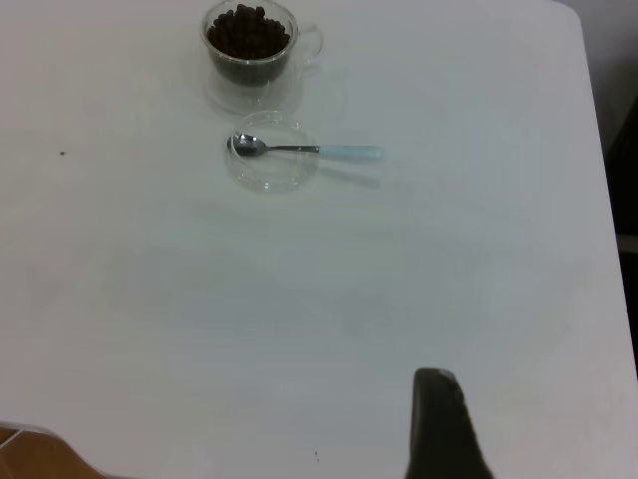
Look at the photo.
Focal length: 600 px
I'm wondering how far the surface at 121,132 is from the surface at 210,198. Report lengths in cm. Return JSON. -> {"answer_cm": 11.2}
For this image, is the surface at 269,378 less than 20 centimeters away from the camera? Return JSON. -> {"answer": false}
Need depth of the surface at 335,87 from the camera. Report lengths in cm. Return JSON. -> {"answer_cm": 62.1}
